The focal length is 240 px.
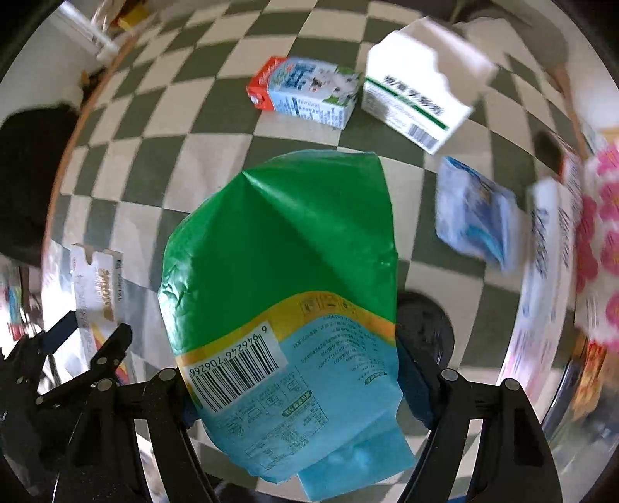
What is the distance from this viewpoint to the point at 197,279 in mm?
69

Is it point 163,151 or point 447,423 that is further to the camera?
point 163,151

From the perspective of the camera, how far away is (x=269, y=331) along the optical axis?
0.076 meters

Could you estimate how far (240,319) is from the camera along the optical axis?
0.241 ft

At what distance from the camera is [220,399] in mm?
68

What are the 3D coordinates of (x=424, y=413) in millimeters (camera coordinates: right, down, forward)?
(43, 55, 67)

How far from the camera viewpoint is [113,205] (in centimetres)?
40.0

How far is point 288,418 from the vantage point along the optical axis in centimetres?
7.2

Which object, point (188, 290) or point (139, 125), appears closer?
point (188, 290)

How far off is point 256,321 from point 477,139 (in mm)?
414

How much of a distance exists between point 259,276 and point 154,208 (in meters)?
0.429

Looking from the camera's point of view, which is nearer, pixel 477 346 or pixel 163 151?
pixel 477 346

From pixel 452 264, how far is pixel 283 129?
12.98 inches

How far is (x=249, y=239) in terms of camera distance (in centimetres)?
7.7

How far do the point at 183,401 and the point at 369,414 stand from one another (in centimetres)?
7.2

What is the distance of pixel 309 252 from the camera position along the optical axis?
0.085 metres

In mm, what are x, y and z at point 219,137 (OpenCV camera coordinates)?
(-160, -227, 371)
